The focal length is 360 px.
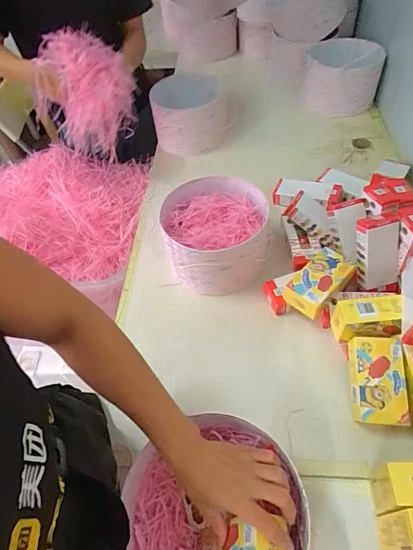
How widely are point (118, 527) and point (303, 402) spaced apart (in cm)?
36.2

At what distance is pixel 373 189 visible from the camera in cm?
72.2

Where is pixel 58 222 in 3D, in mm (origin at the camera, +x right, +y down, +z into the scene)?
(-431, -154, 1052)

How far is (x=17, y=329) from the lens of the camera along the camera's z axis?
38.2cm

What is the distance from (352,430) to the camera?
0.588 meters

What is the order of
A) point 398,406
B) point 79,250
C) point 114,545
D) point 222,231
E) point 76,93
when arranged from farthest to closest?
point 79,250, point 76,93, point 222,231, point 398,406, point 114,545

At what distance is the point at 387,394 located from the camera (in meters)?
0.561

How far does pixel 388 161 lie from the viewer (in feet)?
3.186

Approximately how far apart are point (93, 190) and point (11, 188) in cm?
29.0

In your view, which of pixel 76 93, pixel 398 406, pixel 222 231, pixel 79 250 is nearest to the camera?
pixel 398 406

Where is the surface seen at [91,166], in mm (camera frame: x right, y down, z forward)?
(-361, -341, 1135)

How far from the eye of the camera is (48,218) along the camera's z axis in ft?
3.459

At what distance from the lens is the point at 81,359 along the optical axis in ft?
1.330

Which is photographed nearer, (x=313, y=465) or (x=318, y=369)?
(x=313, y=465)

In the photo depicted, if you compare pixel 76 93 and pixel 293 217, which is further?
pixel 76 93

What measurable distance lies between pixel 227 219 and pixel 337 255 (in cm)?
24.5

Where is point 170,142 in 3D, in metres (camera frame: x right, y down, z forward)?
(-0.114, -0.420, 1.147)

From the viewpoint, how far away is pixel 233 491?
0.403 m

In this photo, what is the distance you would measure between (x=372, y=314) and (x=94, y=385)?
0.440 meters

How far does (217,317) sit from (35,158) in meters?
0.851

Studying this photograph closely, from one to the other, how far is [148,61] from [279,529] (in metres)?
2.237

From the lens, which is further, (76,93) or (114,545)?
(76,93)

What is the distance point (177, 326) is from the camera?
2.446 ft
